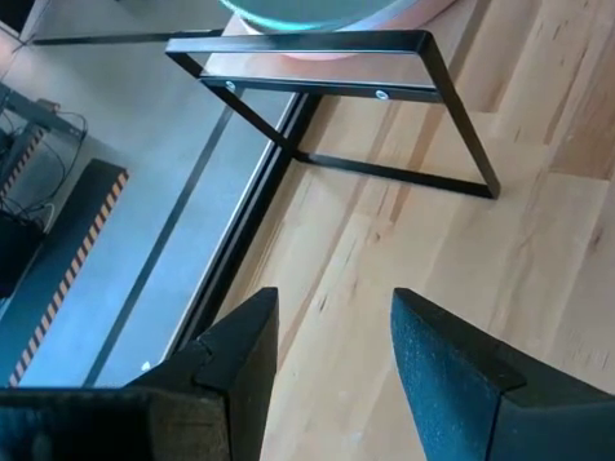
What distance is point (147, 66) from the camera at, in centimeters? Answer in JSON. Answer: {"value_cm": 271.0}
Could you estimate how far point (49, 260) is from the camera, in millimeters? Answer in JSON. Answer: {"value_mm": 2427}
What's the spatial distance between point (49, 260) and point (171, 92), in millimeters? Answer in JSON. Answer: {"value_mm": 1218}
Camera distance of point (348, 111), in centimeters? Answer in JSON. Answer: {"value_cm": 43.1}
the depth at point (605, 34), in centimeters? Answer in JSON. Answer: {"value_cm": 32.5}
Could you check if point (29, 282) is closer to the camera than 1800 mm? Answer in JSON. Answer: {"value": false}
